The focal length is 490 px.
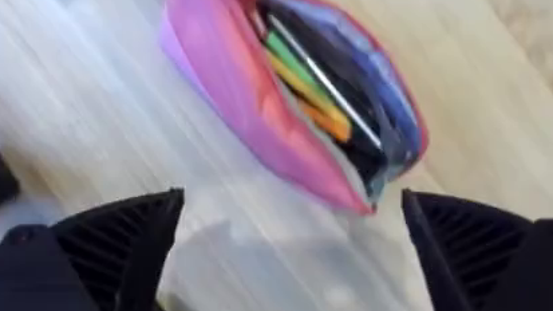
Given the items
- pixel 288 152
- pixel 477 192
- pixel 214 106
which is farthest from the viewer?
pixel 477 192

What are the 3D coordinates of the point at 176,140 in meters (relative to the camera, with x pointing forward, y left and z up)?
(0.407, 0.083, 0.013)

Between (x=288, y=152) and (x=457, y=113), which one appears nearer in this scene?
(x=288, y=152)

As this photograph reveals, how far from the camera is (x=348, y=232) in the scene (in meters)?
0.41

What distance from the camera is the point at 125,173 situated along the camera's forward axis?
402 millimetres

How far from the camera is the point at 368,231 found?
413 millimetres

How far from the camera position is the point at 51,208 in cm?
39.6

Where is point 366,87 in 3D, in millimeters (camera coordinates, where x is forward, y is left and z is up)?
(360, -66, 50)

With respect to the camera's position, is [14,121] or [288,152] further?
[14,121]

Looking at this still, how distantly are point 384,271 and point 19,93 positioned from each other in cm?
33.4

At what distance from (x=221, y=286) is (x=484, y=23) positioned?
323mm

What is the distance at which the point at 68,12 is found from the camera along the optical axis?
0.41 metres

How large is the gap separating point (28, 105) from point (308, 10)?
0.24 metres

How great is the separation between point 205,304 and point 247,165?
0.12 meters

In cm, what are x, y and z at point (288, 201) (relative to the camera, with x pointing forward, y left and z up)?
(41.0, -1.0, -3.9)

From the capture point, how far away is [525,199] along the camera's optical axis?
42.5 centimetres

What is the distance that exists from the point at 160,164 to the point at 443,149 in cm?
24.2

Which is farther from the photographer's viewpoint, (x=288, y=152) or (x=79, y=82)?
(x=79, y=82)

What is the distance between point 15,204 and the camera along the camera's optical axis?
39.4 centimetres

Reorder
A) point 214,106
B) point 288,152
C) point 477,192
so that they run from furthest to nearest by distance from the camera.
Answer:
point 477,192, point 214,106, point 288,152

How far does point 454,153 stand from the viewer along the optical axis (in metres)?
0.42

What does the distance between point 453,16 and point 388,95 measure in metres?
0.14

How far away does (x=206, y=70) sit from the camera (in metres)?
0.37
